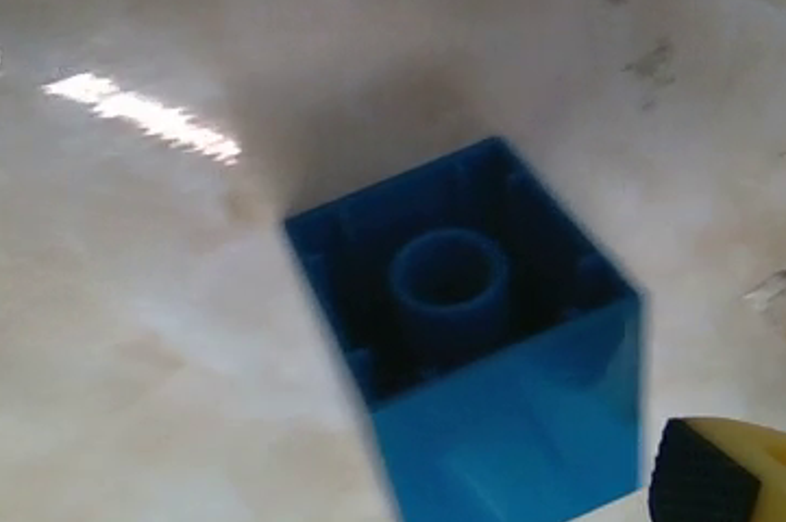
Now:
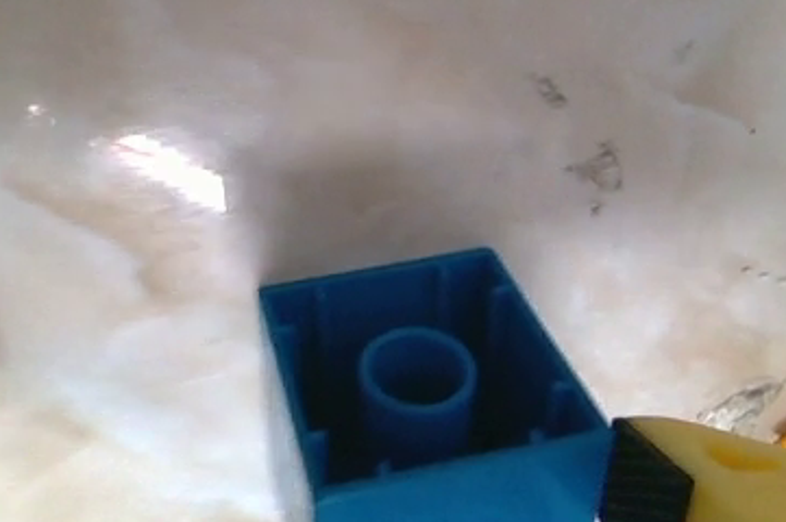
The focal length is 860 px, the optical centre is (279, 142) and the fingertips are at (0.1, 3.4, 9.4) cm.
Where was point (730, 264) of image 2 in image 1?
[769, 151]
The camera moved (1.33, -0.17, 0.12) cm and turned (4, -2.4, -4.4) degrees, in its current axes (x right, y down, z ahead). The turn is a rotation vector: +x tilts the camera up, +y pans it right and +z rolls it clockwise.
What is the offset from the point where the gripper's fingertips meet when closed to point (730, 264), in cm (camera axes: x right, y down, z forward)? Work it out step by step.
Match in image 1: (769, 151)
Lens distortion: small
Corrected for the turn = (769, 151) rotated by (-4, 2.4, 4.4) degrees = (816, 252)
Parallax in x = 816 - 730 = 86 px
Pixels from centre = 816 - 279 = 537 px
Depth = (focal length · move right - pixels from centre · move ahead) / parallax = (860 · 1.33 - 537 · 0.12) / 86 = (1143.8 - 64.44) / 86 = 1079.36 / 86 = 12.6 cm
Right of the camera = (x - centre x) · depth / focal length = (730 - 279) · 12.6 / 860 = 6.6 cm
Down from the camera = (y - centre y) · depth / focal length = (264 - 142) · 12.6 / 860 = 1.8 cm
Offset = (right, down, depth) - fingertips = (6.6, 1.8, 12.6) - (0.1, 3.4, 9.4) = (6.5, -1.6, 3.2) cm
If I closed now, would that point be between the fingertips? no
